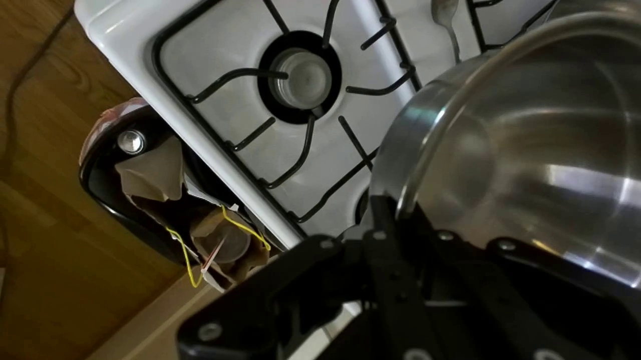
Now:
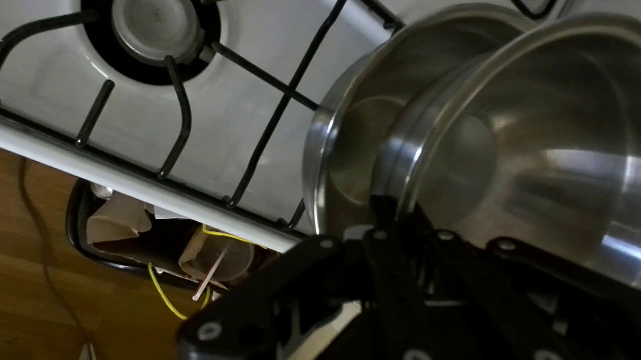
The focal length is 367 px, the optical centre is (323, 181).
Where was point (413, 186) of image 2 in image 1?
moved
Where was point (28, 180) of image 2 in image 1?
[21, 92]
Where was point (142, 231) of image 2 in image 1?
[172, 198]
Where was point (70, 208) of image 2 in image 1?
[93, 148]
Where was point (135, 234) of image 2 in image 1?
[164, 199]
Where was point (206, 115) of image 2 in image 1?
[301, 151]
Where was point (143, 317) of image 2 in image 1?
[70, 260]
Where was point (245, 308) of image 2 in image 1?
on the gripper
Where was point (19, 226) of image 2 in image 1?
out of view
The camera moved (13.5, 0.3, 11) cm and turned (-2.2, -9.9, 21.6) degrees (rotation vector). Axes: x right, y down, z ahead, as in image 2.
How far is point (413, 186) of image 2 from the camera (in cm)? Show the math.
Match in image 1: it moved, so can't triangulate
Depth ≈ 14.4 cm
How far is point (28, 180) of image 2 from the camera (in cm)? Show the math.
Match in image 1: (21, 92)
Lens distortion: small
Corrected for the turn = (21, 92) rotated by (2.2, 9.9, -21.6) degrees = (101, 182)
Parallax in x = 101 − 28 = 73 px
Pixels from centre = 101 − 323 = -222 px
Depth = (focal length × move right − pixels from centre × move ahead) ÷ parallax = (367 × 13.5 − (-222) × 11) ÷ 73 = (4954.5 − (-2442)) ÷ 73 = 7396.5 ÷ 73 = 101.3 cm
